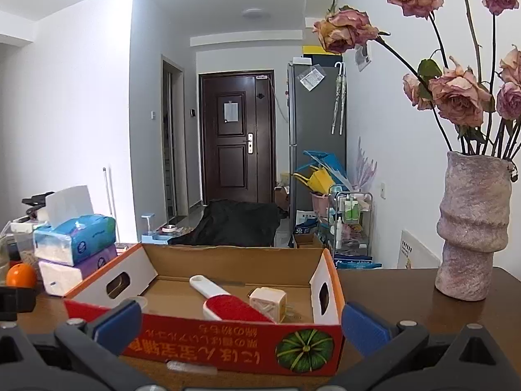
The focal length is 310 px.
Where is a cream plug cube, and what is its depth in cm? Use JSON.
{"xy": [268, 302], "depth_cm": 38.4}
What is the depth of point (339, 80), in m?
2.545
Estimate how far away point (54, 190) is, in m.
2.756
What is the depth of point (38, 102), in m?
2.525
